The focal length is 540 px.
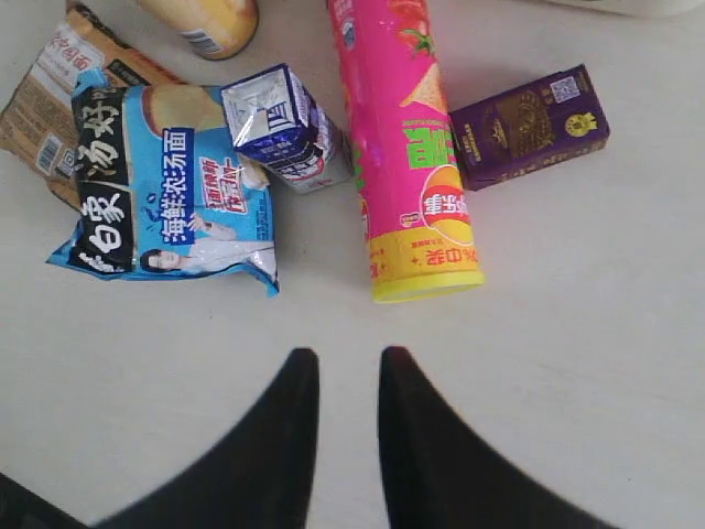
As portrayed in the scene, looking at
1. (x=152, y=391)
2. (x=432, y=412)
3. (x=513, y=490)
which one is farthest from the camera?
(x=152, y=391)

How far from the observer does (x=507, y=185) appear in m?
0.371

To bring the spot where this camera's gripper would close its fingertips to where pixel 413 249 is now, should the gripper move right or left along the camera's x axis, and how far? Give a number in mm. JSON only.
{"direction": "right", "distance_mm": 37}

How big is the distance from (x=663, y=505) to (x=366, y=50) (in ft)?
1.064

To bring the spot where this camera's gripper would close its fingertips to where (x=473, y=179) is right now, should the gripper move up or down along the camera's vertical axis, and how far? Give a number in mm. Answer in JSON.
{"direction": "up", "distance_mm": 71}

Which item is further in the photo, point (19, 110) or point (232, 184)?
point (19, 110)

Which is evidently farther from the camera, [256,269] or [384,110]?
[256,269]

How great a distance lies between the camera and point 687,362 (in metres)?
0.324

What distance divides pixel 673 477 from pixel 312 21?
1.312ft

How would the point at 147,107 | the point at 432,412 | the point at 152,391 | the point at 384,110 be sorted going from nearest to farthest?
the point at 432,412 < the point at 384,110 < the point at 147,107 < the point at 152,391

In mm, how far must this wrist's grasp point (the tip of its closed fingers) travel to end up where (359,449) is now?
276

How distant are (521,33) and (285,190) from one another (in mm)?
204

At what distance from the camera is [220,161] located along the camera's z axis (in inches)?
15.01

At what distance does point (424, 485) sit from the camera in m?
0.069

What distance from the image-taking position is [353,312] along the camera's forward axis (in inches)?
15.34

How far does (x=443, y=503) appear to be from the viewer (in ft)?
0.211

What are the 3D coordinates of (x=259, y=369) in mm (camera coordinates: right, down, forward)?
(-68, 96, 404)

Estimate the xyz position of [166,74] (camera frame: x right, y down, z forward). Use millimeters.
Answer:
(-149, -135, 443)

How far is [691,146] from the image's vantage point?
342 millimetres

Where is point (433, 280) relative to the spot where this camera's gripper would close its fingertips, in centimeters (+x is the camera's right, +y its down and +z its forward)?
(4.8, -0.9, 18.9)

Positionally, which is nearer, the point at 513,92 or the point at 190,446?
the point at 513,92

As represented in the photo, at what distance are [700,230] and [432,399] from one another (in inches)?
12.31

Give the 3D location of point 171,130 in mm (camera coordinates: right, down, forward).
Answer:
(-125, -77, 381)

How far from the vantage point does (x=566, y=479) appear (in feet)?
1.093

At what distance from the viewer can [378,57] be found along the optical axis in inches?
13.45

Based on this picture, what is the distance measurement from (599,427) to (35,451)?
430 mm

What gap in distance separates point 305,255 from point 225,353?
9.7 centimetres
